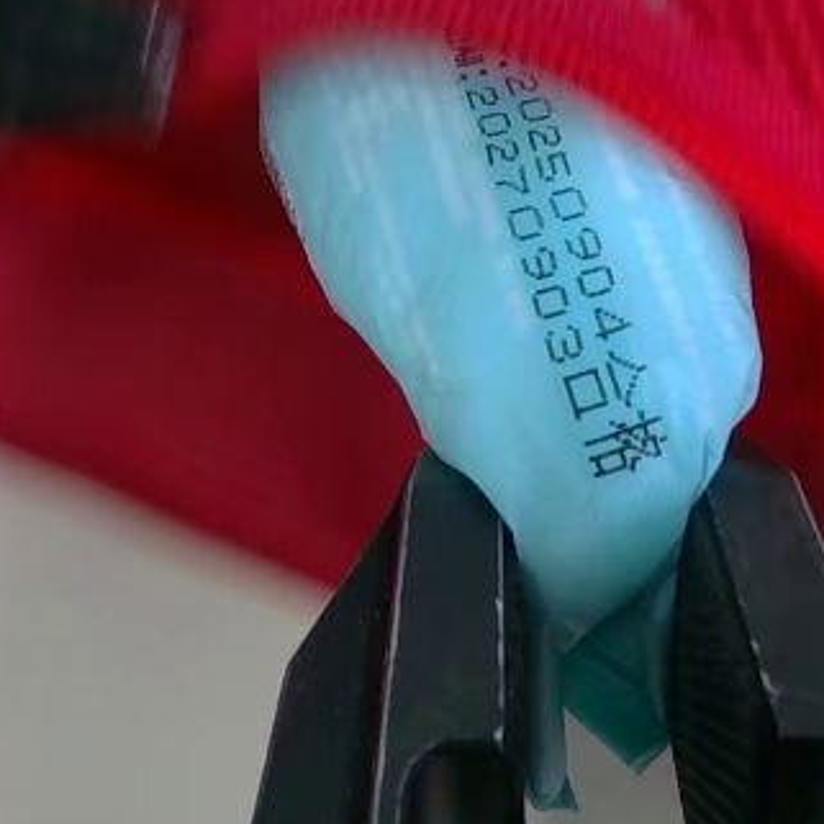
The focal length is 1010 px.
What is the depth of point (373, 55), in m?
0.08
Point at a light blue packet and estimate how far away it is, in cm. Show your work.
Position in the image: (524, 345)
Opposite edges: (423, 437), (753, 301)
Size in pixels = sqrt((753 - 423)^2 + (437 - 301)^2) = 357 px
True size ≈ 2.8 cm
Depth = focal length * true size / size in pixels = 1010 * 2.8 / 357 = 7.9 cm
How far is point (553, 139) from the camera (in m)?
0.08
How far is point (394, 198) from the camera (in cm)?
8.1
